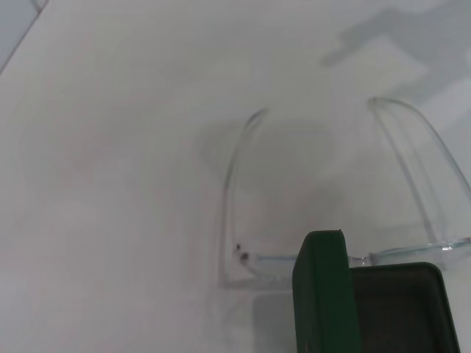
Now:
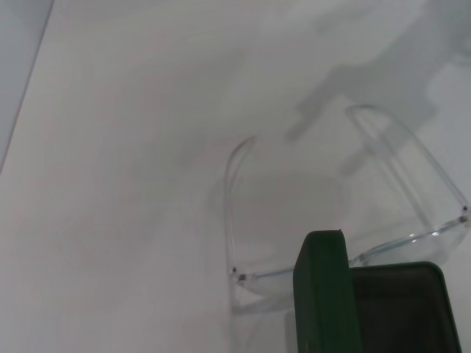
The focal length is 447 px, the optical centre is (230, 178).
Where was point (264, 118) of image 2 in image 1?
[320, 11]
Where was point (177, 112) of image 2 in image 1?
out of view
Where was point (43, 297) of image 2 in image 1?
[68, 107]
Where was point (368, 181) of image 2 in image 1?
[397, 90]
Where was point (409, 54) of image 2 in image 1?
out of view
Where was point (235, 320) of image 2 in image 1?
[240, 170]
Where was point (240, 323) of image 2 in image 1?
[243, 173]
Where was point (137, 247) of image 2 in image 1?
[167, 90]
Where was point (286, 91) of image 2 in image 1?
out of view
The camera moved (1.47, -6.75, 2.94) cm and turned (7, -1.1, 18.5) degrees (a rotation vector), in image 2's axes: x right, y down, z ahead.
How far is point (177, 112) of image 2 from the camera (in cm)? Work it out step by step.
Same point in image 1: out of view, so can't triangulate
Estimated depth: about 43.7 cm
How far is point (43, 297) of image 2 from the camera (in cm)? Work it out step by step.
Same point in image 1: (68, 107)
Lens distortion: small
Corrected for the turn = (68, 107) rotated by (-7, 1.1, -18.5) degrees = (73, 214)
Parallax in y = 214 - 297 = -83 px
Pixels from centre = 214 - 178 = 36 px
Depth = (focal length * move down - pixels from centre * move ahead) / parallax = (447 * (-6.75) - 36 * 2.94) / (-83) = (-3017.25 - 105.84) / (-83) = -3123.09 / (-83) = 37.6 cm
